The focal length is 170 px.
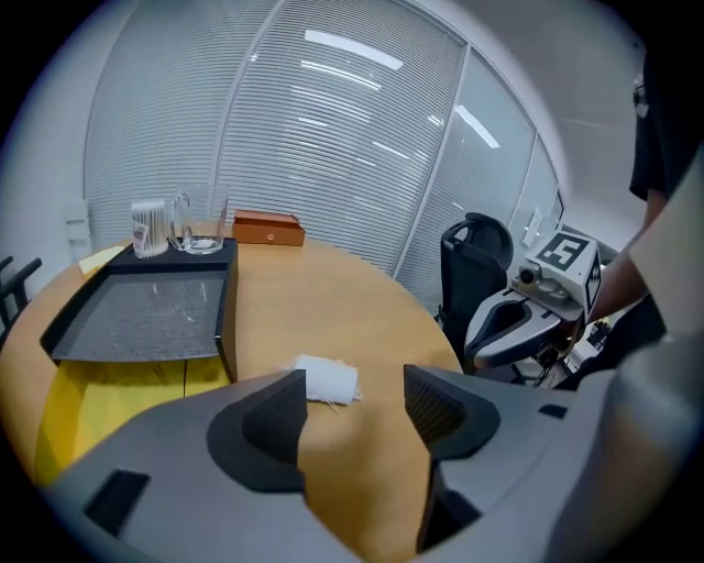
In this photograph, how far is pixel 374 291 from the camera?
416 millimetres

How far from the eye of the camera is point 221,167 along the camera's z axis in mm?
545

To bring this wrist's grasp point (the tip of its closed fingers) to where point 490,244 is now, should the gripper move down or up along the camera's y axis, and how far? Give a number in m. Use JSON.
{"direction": "up", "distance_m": 0.181}

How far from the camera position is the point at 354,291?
0.387 m

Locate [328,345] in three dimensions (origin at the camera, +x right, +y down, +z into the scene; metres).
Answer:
(-0.036, 0.089, 0.223)

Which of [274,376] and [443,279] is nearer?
[274,376]

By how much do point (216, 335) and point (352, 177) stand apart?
85.9 cm

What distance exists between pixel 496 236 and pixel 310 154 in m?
0.824

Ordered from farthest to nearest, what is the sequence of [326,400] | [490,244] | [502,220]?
1. [502,220]
2. [490,244]
3. [326,400]

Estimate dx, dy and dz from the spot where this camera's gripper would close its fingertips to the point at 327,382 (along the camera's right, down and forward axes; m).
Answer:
(-0.033, 0.041, 0.031)

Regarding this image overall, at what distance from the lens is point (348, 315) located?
11.87 inches

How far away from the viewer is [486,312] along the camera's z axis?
0.169 meters

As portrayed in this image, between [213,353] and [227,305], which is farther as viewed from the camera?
[227,305]

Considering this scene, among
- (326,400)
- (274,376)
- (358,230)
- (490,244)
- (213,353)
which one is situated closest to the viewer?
(274,376)

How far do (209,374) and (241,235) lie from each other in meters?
0.442

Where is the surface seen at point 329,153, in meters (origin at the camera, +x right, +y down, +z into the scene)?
(-0.115, -0.608, 0.657)

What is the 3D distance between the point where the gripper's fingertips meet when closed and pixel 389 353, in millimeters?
151

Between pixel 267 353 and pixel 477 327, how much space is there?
0.251 metres

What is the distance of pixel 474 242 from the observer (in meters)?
0.521

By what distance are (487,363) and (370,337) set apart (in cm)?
17.4

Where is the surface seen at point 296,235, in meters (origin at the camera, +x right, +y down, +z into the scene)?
(-0.200, -0.163, 0.546)

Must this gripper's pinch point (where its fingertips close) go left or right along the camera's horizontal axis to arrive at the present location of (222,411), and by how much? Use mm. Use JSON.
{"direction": "left", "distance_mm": 53}

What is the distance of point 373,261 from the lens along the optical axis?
100.2 centimetres

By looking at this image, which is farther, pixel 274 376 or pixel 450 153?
pixel 450 153

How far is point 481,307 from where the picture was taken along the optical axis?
0.605 ft

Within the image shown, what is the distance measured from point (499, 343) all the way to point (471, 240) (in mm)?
545

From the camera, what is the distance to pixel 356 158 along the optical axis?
0.699 meters
